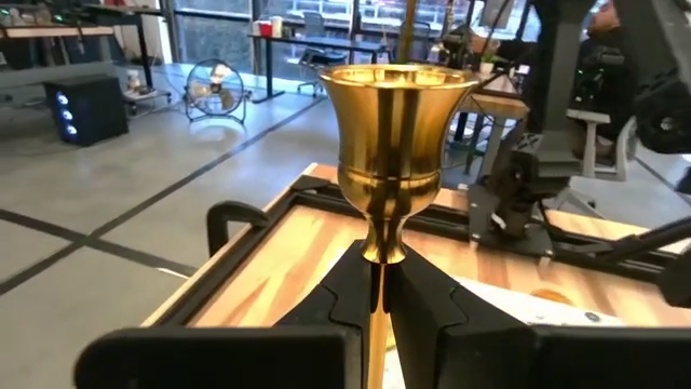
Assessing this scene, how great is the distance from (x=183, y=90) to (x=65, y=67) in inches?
56.43

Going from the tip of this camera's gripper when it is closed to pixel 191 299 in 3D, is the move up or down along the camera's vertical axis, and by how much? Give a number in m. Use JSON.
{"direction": "down", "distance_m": 0.105}

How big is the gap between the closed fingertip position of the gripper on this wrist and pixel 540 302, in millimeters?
235

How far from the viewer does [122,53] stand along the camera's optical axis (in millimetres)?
4396

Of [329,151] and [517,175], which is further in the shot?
[329,151]

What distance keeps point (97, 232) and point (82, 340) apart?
836mm

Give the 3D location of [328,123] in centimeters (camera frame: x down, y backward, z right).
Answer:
(-93.5, -437.1, -24.4)

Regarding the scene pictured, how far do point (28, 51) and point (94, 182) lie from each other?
1.841m

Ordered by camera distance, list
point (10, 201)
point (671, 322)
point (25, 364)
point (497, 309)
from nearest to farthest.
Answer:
point (497, 309) < point (671, 322) < point (25, 364) < point (10, 201)

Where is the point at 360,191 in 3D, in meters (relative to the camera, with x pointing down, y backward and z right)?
(-0.002, -0.086, 0.003)

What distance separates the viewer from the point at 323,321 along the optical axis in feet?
0.197

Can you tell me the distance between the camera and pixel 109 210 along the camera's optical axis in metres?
2.246

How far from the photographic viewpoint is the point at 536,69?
48.5cm

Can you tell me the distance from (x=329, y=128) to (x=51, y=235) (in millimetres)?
2912

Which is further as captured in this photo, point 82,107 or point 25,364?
point 82,107

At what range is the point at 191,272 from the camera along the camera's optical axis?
1.794 meters

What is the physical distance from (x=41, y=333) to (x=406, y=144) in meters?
1.912

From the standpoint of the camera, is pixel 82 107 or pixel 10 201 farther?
pixel 82 107

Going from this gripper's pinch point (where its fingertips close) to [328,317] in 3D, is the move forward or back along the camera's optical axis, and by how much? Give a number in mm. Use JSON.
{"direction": "back", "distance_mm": 48}

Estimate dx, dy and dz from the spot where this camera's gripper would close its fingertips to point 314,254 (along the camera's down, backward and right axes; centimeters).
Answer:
(6.6, -42.7, -6.2)

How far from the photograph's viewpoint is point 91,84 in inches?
121.41

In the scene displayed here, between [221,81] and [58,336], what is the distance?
3553mm

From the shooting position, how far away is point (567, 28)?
1.426 feet

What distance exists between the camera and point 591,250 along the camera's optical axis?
0.569 metres

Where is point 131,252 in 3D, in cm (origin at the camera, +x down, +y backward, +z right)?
(29.4, -190.5, -119.2)

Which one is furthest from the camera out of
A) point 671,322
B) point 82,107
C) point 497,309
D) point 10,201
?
point 82,107

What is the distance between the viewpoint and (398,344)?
0.287 ft
